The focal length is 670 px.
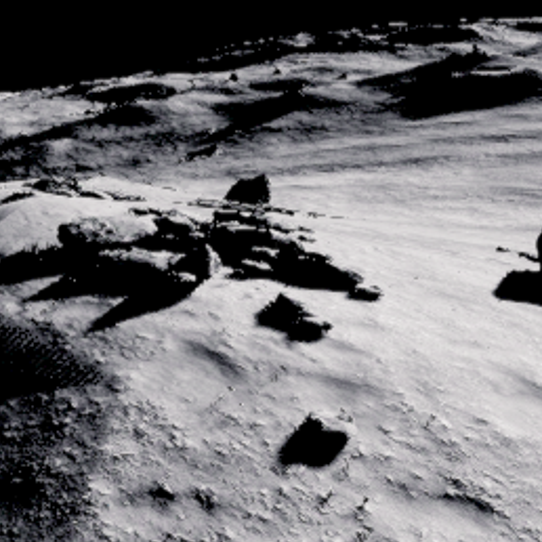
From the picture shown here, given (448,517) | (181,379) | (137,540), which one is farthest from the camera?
(181,379)

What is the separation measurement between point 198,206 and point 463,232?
44.2 ft

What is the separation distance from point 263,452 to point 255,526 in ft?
3.41

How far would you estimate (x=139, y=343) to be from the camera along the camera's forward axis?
8.67 meters

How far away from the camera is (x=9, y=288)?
10491mm

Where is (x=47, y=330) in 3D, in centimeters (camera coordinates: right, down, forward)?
(-307, 83, 896)

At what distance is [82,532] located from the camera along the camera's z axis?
5.46 metres

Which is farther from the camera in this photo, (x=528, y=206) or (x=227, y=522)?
(x=528, y=206)

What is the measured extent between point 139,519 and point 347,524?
179 cm

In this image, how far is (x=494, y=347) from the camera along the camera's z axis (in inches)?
400

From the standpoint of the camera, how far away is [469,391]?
854cm

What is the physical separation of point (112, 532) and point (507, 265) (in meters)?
15.4

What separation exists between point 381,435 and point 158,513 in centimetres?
266

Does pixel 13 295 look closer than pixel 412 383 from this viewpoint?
No

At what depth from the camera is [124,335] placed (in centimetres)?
889

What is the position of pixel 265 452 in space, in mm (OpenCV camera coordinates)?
(-74, 1823, 6721)

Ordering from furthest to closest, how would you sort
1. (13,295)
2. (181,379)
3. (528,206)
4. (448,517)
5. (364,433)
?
(528,206) → (13,295) → (181,379) → (364,433) → (448,517)

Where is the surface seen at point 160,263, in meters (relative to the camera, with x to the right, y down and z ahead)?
(-1.85, -0.10, 10.97)

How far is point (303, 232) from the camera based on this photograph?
19.6m

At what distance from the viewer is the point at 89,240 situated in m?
11.8

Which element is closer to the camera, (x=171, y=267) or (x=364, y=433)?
(x=364, y=433)

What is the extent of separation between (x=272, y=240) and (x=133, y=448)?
744 cm

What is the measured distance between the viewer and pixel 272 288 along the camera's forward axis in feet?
37.5
